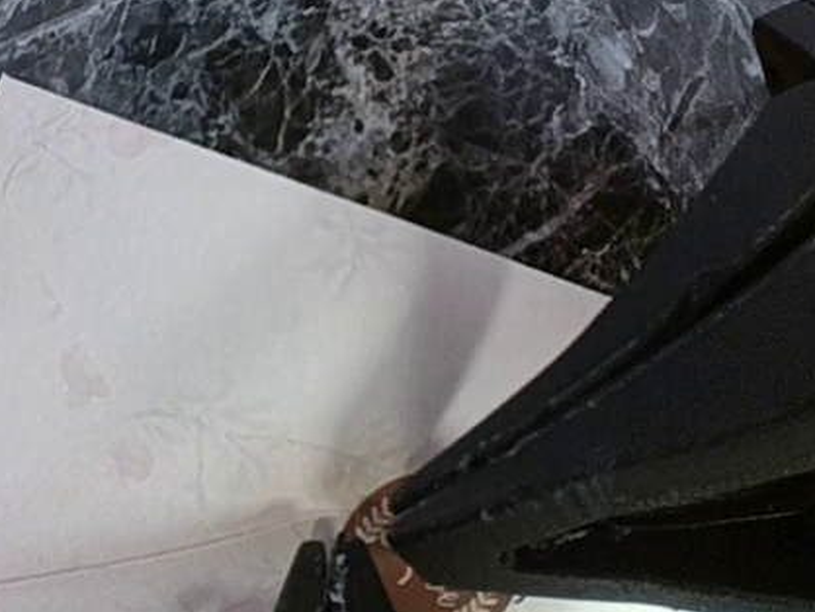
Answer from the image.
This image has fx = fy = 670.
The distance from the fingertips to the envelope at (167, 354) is 0.042 metres.
